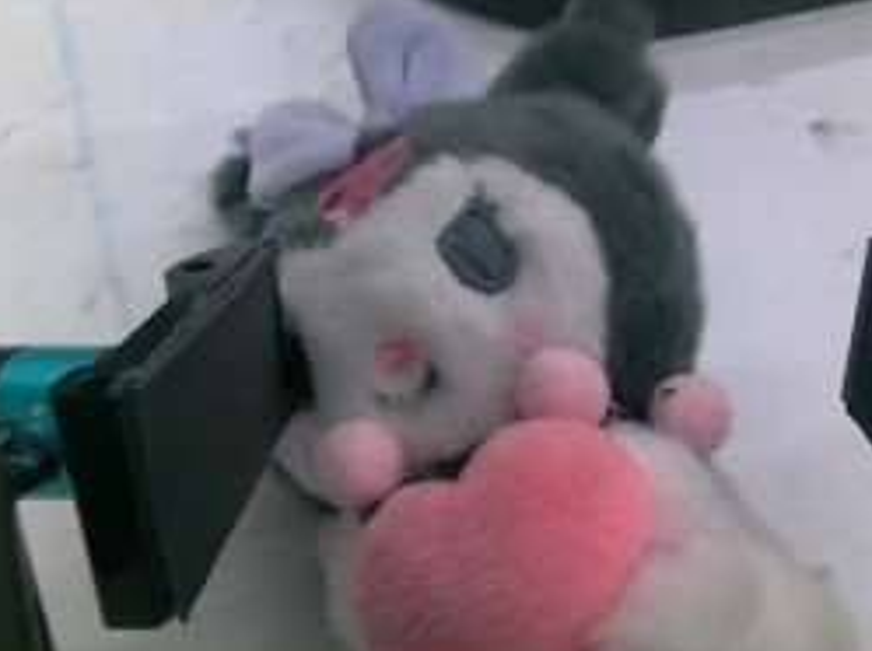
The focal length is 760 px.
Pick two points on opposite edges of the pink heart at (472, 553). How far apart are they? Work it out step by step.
Real size ≈ 2.5 cm
Edge pixels: (364, 548), (636, 562)
Size in pixels = √((636 − 364)² + (562 − 548)²) = 272 px
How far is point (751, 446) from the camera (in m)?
0.138
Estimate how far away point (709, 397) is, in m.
0.089
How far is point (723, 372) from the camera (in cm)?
14.8
